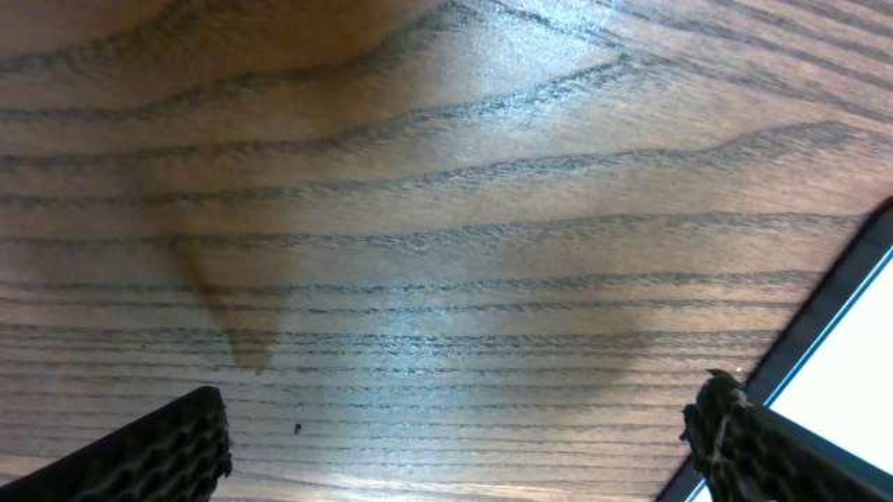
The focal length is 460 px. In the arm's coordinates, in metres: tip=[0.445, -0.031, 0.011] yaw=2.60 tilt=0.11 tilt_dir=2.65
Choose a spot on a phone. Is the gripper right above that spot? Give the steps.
Phone: pixel (819, 377)
Spot straight below the gripper: (436, 357)
Gap right in the picture ≈ 0.105 m
Gap up in the picture ≈ -0.012 m
Picture right, in the arm's axes = (cos(yaw), sin(yaw)) = (cos(2.60), sin(2.60)) = (-0.857, 0.516)
Picture up, in the arm's axes = (-sin(yaw), cos(yaw)) = (-0.516, -0.857)
Move = gap right · picture right + gap up · picture up = 0.105 · (-0.857, 0.516) + (-0.012) · (-0.516, -0.857) = (-0.084, 0.064) m
Goal = tip + move = (0.445, -0.031) + (-0.084, 0.064) = (0.361, 0.033) m
Distance to move = √((-0.084)² + 0.064²) = 0.106 m
Lined up (within 0.02 m)? 0.106 ≥ 0.02, so no
